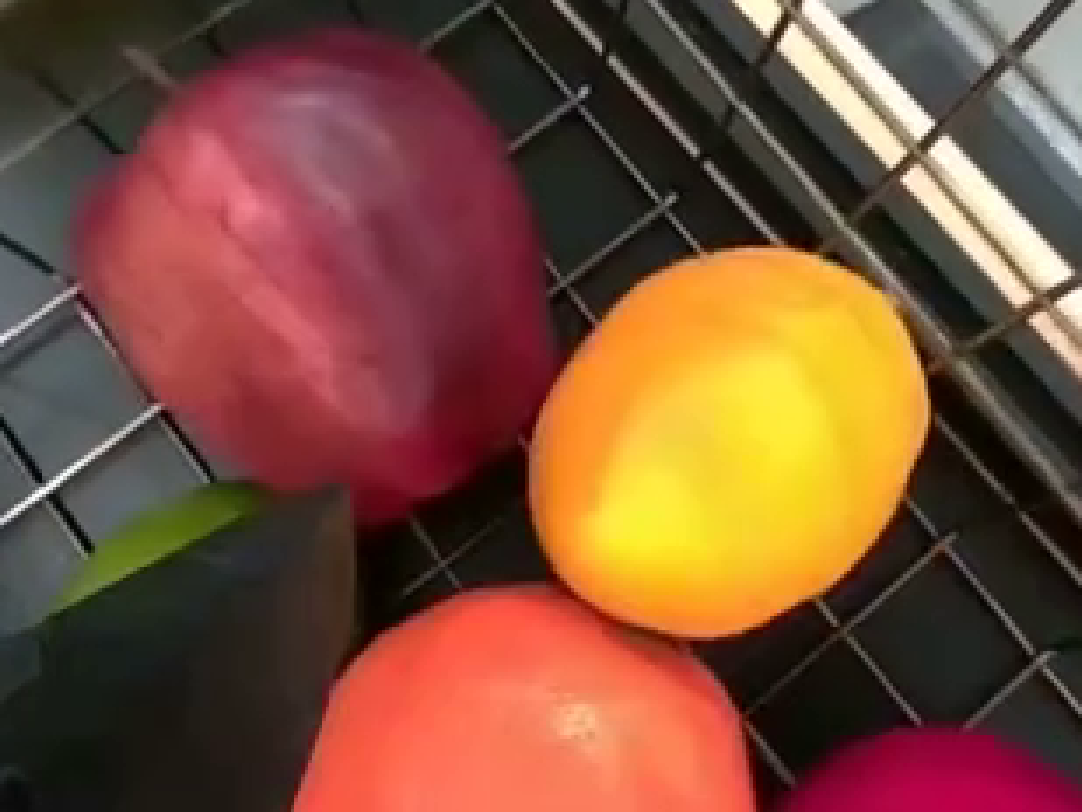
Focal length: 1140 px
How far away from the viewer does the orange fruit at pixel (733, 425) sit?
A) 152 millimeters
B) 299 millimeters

A

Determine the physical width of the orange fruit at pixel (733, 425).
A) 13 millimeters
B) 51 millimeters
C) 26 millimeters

B

